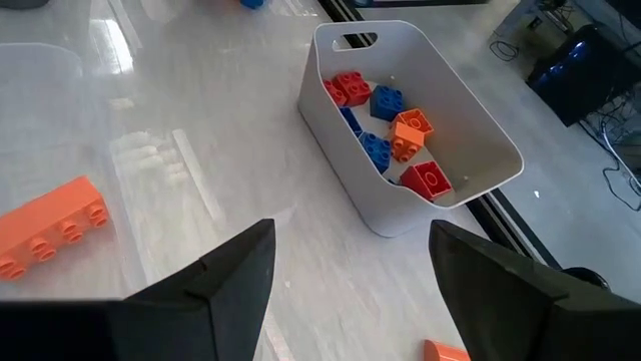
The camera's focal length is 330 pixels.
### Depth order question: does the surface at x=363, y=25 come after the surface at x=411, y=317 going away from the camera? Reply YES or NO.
YES

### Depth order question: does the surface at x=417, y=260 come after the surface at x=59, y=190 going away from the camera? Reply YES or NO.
YES

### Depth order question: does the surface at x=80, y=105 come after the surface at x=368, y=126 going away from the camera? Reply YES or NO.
NO

